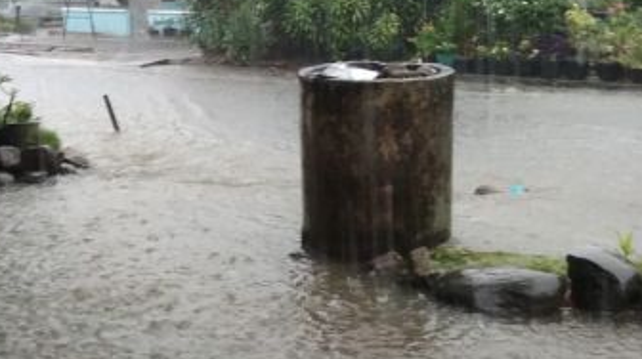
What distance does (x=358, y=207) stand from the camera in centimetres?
671

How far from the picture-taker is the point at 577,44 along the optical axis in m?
16.7

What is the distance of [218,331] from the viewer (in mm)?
5666

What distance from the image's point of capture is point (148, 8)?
2593 cm

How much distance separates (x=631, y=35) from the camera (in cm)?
1636

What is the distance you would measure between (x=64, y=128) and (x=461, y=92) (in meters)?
6.22

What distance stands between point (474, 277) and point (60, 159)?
5.46m

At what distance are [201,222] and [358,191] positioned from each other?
1893mm

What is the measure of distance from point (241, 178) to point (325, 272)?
334 cm

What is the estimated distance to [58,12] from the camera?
30.8 metres

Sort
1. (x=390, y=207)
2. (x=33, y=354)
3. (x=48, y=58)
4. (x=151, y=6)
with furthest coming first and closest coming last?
(x=151, y=6)
(x=48, y=58)
(x=390, y=207)
(x=33, y=354)

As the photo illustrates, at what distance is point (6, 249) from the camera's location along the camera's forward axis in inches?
289

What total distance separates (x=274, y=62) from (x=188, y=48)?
3.98m

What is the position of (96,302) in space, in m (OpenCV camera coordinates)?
(-1.37, 0.75, 6.14)

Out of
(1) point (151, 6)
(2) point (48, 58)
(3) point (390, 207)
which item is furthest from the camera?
(1) point (151, 6)

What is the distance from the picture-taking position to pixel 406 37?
1875 centimetres

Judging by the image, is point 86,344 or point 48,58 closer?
point 86,344

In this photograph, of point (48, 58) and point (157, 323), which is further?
point (48, 58)

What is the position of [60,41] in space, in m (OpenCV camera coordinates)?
(-6.76, -3.60, 25.96)

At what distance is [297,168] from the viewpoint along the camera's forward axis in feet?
33.8

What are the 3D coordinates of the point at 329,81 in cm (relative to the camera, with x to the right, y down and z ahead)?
(5, -63, 660)

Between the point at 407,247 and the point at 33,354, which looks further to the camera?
the point at 407,247

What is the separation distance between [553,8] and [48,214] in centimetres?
1096
